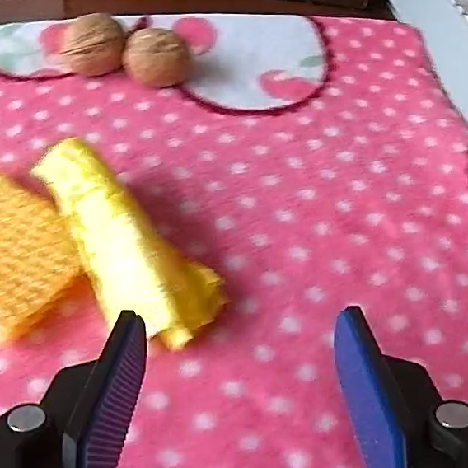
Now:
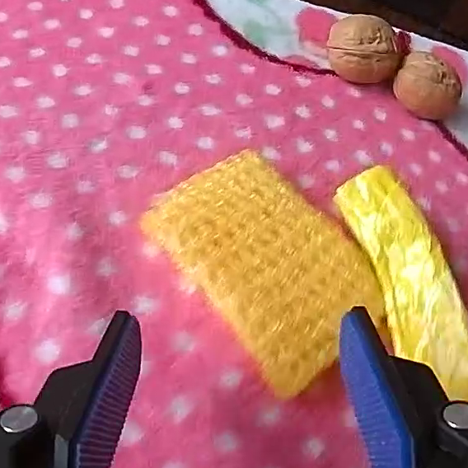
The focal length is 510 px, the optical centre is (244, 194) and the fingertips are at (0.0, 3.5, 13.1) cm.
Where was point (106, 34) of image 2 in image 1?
out of view
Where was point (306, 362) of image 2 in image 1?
[15, 315]
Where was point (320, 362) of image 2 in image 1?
[24, 312]
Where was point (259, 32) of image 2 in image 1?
[8, 60]
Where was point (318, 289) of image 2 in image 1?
[26, 255]
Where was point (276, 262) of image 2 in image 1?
out of view
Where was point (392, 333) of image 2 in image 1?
[92, 281]
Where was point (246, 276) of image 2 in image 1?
out of view
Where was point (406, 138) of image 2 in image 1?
[140, 110]
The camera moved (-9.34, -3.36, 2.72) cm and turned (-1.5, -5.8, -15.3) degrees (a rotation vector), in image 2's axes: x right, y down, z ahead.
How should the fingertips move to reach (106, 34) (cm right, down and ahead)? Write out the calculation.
Same point in image 1: out of view, so can't triangulate
Depth ≈ 23.3 cm
Right of the camera ≈ -6.7 cm
Down from the camera ≈ -7.8 cm
Offset = (right, down, depth) − fingertips = (-6.7, -7.8, 23.3) − (0.0, 3.5, 13.1) = (-6.7, -11.3, 10.2) cm
If I closed now, would that point be between the fingertips? no
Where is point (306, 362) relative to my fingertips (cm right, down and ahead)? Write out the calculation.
Same point in image 1: (15, 315)
Lens distortion: too large to triangulate
Depth ≈ 14.9 cm
Right of the camera ≈ 1.9 cm
Down from the camera ≈ 5.1 cm
Offset = (right, down, depth) − fingertips = (1.9, 5.1, 14.9) − (0.0, 3.5, 13.1) = (1.9, 1.6, 1.8) cm
If I closed now, would that point be between the fingertips? no
